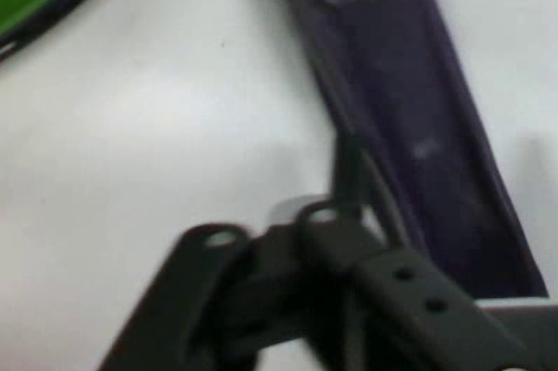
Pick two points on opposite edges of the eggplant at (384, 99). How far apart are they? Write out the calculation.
True size ≈ 3.9 cm
Endpoints: (333, 120), (462, 69)
Size in the image = √((462 - 333)² + (120 - 69)²) = 139 px
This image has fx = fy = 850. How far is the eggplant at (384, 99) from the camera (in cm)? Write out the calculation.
Distance from the camera = focal length · true size / size in the image = 850 · 3.9 / 139 = 23.8 cm
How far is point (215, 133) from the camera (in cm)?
24.0
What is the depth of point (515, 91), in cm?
24.6
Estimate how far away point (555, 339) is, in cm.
11.1
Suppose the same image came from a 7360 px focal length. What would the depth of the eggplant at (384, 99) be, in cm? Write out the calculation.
Distance from the camera = focal length · true size / size in the image = 7360 · 3.9 / 139 = 206.5 cm
